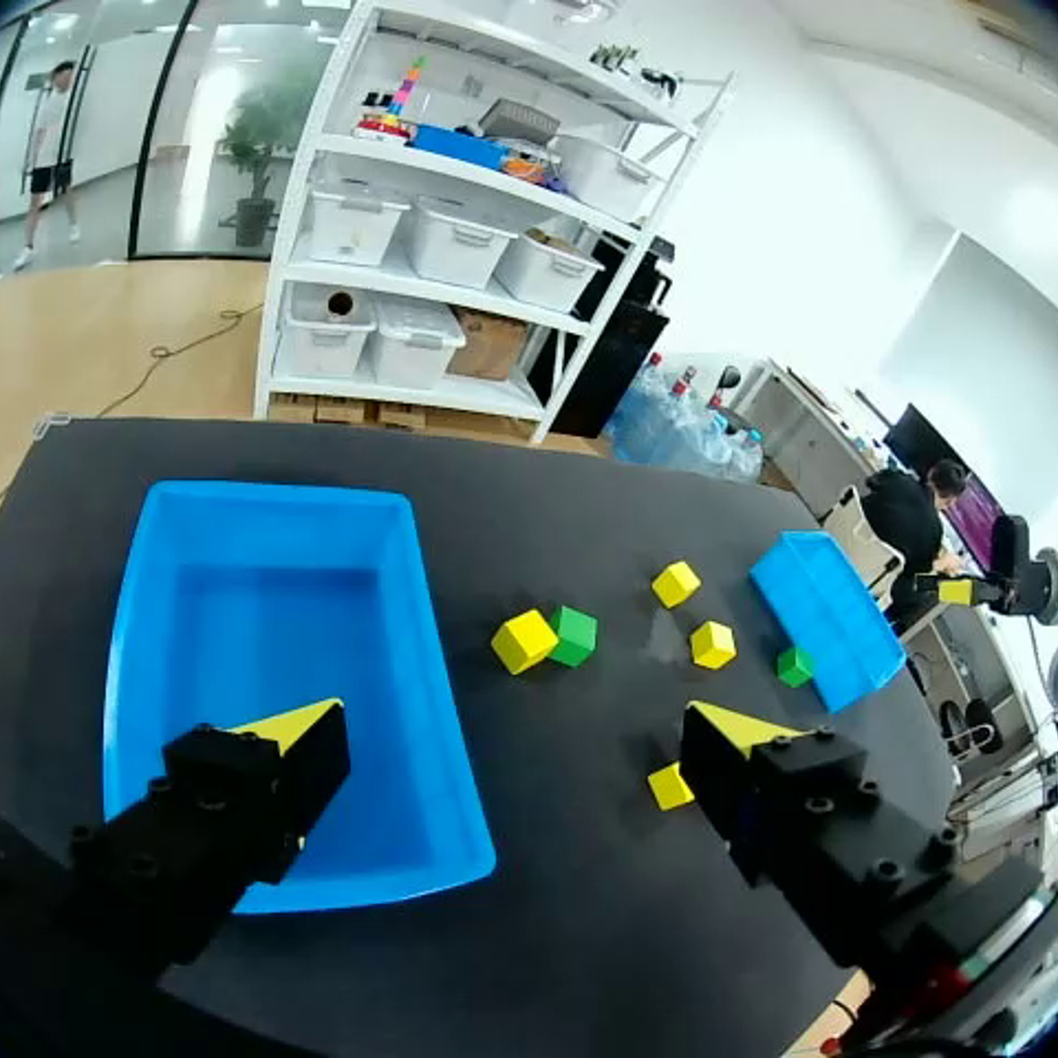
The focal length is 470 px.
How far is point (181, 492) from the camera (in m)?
0.222
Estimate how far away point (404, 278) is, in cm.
118.3
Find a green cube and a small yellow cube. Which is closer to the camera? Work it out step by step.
Green cube: at (576, 629), depth ≈ 33.5 cm
Small yellow cube: at (715, 649), depth ≈ 38.3 cm
Comparison: 33.5 < 38.3
Closer: green cube
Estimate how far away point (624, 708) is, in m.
0.337
